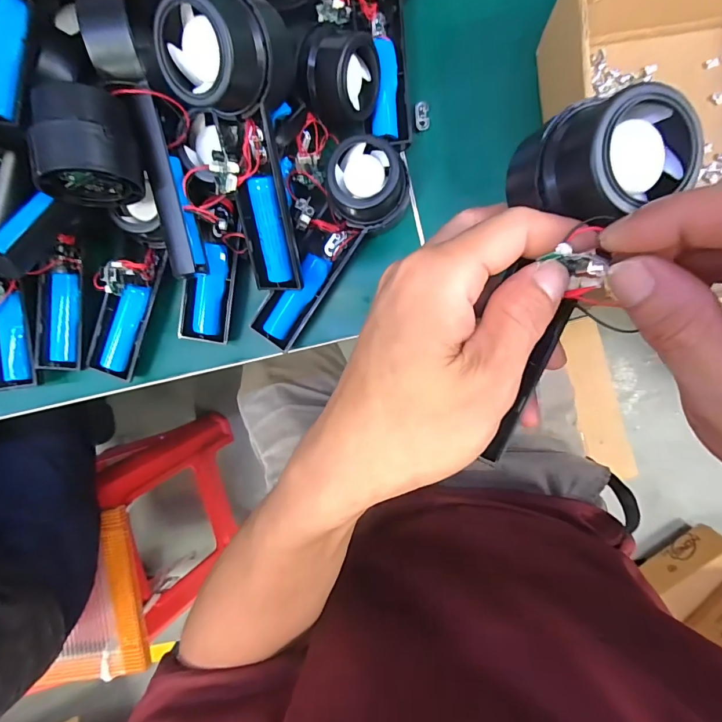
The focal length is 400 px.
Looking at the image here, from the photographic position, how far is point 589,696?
0.647 ft

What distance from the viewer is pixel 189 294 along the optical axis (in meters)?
0.305

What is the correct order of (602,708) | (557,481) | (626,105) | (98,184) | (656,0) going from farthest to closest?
(557,481), (656,0), (98,184), (602,708), (626,105)

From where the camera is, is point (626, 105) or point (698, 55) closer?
point (626, 105)

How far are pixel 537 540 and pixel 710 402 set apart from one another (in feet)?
0.774

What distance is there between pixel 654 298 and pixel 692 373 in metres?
0.028

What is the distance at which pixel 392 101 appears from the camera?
295mm

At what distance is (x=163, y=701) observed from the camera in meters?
0.236

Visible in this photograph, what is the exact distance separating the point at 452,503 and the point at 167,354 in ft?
0.921

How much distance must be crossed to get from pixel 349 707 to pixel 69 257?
1.169ft

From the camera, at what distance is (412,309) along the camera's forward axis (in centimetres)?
14.1

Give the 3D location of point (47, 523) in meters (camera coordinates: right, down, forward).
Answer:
(-0.385, 0.199, 0.503)

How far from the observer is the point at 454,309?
14.1cm

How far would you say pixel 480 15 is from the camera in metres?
0.299

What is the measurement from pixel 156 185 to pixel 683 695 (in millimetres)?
397

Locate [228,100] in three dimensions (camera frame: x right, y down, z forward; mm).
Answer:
(-73, -143, 220)

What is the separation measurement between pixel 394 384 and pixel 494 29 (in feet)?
1.025

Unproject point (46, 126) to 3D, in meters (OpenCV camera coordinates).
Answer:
(-0.165, -0.123, 0.211)

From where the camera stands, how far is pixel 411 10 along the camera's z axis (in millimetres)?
305

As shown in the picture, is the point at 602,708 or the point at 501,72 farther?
the point at 501,72

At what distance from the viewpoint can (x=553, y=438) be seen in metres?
0.446

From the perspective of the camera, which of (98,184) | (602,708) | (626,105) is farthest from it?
(98,184)

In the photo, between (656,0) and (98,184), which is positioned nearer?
(98,184)
